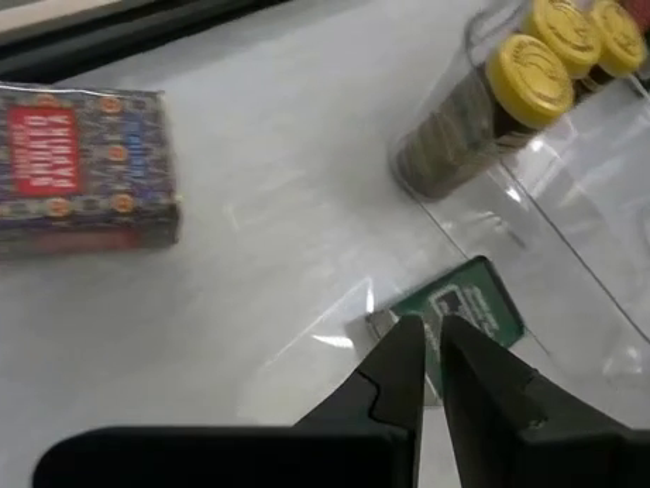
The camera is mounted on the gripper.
The yellow-lidded spice jar at (511, 98) is roughly 1.8 inches across.
From one end to the other, the yellow-lidded spice jar at (511, 98) is roughly 4.5 inches.
